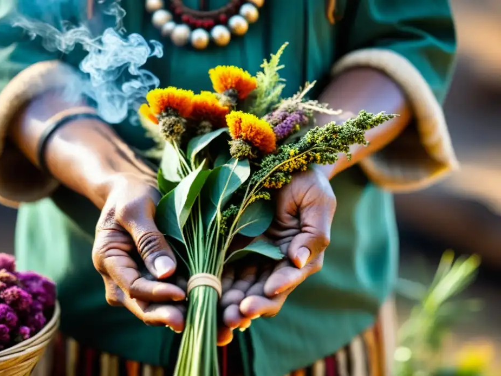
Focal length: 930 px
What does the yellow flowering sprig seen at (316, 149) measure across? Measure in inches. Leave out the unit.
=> 1.4
